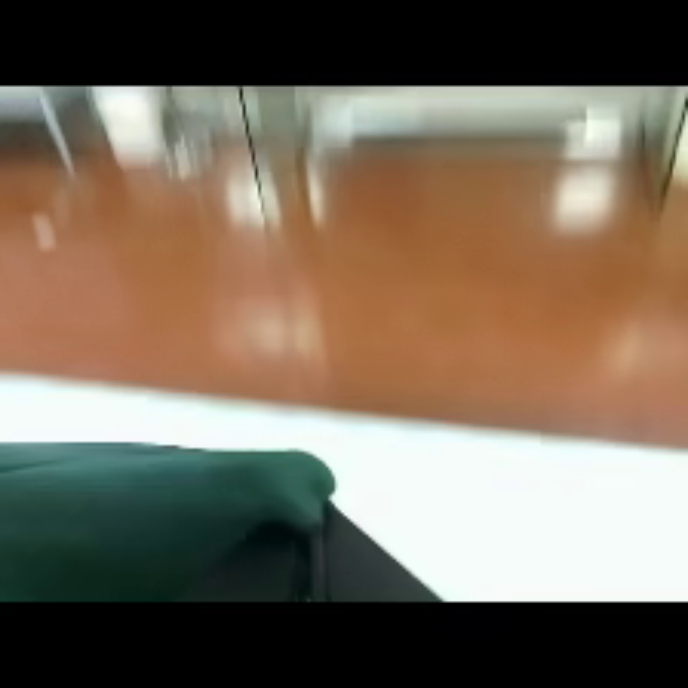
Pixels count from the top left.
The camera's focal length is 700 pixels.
### The point at 505,474 vs the point at 268,351, which is nearer the lens?
point at 505,474

### Is the point at 388,330 or the point at 526,548 the nearer one?
point at 526,548

### How far from the camera would you say the point at 348,471 is? (Unit: m) Digits only.
0.764

### Quick one: depth of the point at 496,505? (Unit: m) Digits only.
0.713

### In this picture, how far from the camera is the point at 437,575? (Unit: m) Digits only.
0.669

### Say how far the point at 348,471 is from the point at 437,575. (Unit: m) Digits only.
0.151

